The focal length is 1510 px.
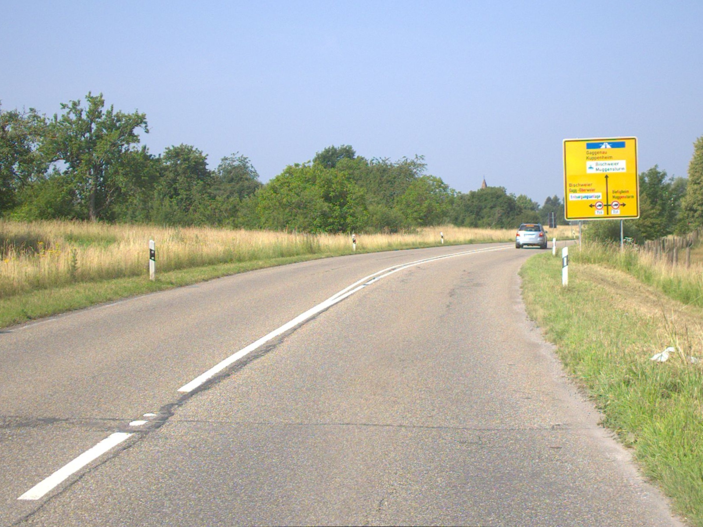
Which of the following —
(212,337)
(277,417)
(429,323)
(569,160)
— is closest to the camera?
(277,417)

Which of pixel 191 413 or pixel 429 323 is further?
pixel 429 323

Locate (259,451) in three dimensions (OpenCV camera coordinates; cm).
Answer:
(-64, 129, 1039)

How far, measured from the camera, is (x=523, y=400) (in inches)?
560

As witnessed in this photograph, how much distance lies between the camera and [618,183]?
6339 centimetres

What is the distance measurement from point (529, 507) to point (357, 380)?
276 inches

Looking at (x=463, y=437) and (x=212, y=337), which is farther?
(x=212, y=337)

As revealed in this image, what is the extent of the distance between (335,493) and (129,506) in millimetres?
1241

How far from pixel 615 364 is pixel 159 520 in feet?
27.1

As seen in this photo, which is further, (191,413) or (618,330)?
(618,330)

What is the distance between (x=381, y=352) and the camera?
61.5 feet

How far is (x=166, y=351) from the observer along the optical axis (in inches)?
717

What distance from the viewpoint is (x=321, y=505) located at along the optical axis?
8.43 meters

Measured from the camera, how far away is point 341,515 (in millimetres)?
8179

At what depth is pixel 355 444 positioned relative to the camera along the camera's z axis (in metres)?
10.8

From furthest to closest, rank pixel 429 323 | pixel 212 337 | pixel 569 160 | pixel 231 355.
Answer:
pixel 569 160 > pixel 429 323 > pixel 212 337 > pixel 231 355

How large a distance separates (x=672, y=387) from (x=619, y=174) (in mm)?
51325

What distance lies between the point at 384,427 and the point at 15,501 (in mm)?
4162

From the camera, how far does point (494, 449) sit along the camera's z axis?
10.9 m

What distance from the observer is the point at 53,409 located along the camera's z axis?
41.4ft

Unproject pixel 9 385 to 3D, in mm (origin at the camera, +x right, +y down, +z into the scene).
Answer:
(-3240, 1152, 14292)

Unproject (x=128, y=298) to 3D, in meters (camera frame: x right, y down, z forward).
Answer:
(-4.35, 0.68, 29.32)

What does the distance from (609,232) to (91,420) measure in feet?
184
